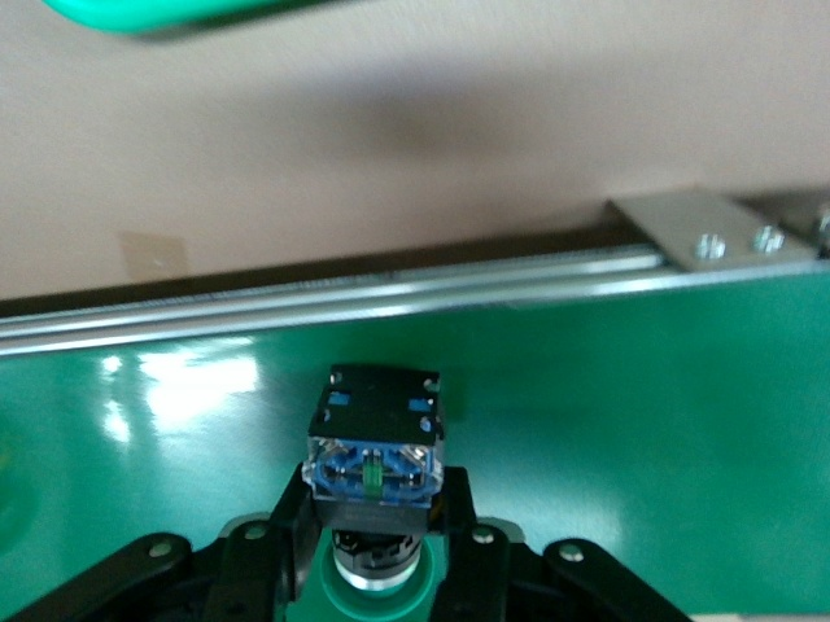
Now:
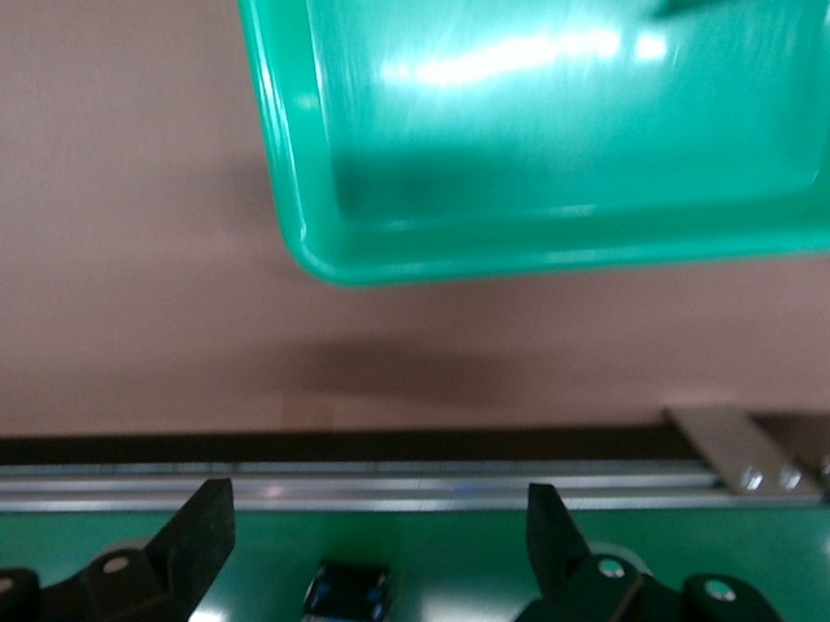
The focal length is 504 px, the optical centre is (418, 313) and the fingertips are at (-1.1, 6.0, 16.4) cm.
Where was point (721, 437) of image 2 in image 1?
[678, 217]
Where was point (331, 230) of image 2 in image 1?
out of view
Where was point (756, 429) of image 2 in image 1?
[732, 206]
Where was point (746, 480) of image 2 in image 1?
[702, 250]
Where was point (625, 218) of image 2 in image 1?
out of view
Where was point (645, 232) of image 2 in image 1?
out of view
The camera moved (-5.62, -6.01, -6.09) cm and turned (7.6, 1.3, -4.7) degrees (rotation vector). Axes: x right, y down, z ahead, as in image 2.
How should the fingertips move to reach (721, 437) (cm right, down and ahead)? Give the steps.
Match in image 1: (678, 217)
Lens distortion: small
Without the rotation = (678, 217) rotated by (-7.6, -1.3, 4.7) degrees = (664, 306)
Shift in y = 306 − 437 = -131 px
Pixels from centre = 306 − 313 = -7 px
Depth = (focal length × move down − pixels from centre × move ahead) ÷ shift = (504 × (-6.01) − (-7) × (-6.09)) ÷ (-131) = (-3029.04 − 42.63) ÷ (-131) = -3071.67 ÷ (-131) = 23.4 cm
Right of the camera ≈ 14.3 cm
Down from the camera ≈ 5.8 cm
From the fingertips = (right, down, depth) − fingertips = (14.3, 5.8, 23.4) − (-1.1, 6.0, 16.4) = (15.4, -0.2, 7.0) cm
Between the fingers? no
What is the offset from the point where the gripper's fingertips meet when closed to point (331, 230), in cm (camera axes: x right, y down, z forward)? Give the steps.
Match in image 1: out of view, so can't triangulate
Depth by eye ≈ 22.8 cm
Right of the camera = (x − centre x) × depth ÷ focal length = (331 − 418) × 22.8 ÷ 504 = -3.9 cm
Down from the camera = (y − centre y) × depth ÷ focal length = (230 − 313) × 22.8 ÷ 504 = -3.8 cm
From the fingertips = (right, down, depth) − fingertips = (-3.9, -3.8, 22.8) − (-1.1, 6.0, 16.4) = (-2.8, -9.8, 6.4) cm
Between the fingers? no
